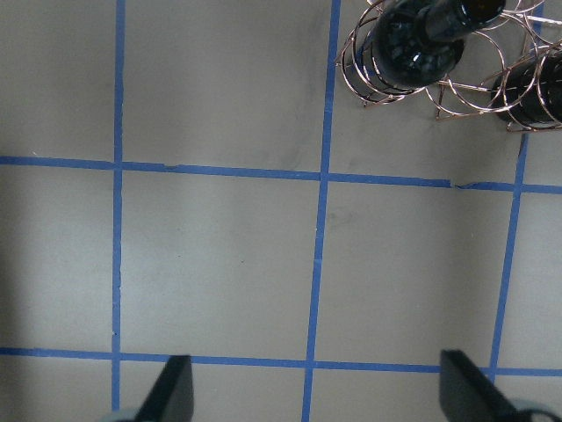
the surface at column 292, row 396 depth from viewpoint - 52.2cm
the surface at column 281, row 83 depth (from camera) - 46.9cm
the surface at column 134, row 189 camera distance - 48.1cm
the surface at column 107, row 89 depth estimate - 46.5cm
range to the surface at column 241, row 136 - 47.6cm
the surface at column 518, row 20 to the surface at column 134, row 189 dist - 48.1cm
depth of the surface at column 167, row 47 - 46.0cm
